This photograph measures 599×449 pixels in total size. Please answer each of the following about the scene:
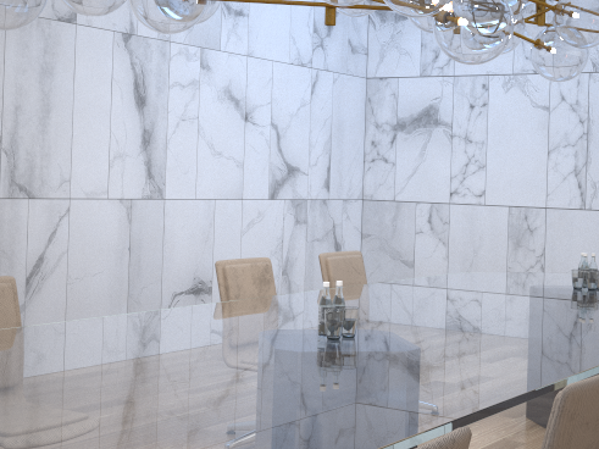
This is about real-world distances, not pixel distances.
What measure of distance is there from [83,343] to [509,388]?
1.56 meters

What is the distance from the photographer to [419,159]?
35.1 ft

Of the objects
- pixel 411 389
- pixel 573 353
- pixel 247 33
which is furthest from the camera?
pixel 247 33

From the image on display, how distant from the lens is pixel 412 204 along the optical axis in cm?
1076

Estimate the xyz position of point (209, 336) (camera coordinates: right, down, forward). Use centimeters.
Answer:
(-35, 43, 421)

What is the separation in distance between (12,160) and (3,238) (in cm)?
53

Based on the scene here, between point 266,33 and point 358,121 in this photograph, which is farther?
point 358,121

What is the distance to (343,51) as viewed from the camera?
10.7m

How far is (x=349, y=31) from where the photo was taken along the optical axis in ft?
35.2

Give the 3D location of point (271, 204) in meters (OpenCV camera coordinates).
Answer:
(-0.25, -0.18, 9.80)

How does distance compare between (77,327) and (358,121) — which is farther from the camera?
(358,121)

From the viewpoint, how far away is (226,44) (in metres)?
9.15

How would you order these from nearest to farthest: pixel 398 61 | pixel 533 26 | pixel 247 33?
pixel 533 26 < pixel 247 33 < pixel 398 61

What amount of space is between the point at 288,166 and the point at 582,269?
3.94 metres

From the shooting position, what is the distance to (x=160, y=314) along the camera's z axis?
482 centimetres

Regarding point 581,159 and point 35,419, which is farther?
point 581,159

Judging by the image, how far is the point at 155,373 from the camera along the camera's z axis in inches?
134

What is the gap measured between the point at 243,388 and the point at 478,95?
757cm

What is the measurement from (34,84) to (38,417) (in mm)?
5071

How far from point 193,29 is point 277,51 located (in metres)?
1.16

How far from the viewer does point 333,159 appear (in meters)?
10.6

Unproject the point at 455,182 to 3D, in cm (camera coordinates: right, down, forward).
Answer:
(152, -41, 1048)

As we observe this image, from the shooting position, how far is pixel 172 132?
866 centimetres
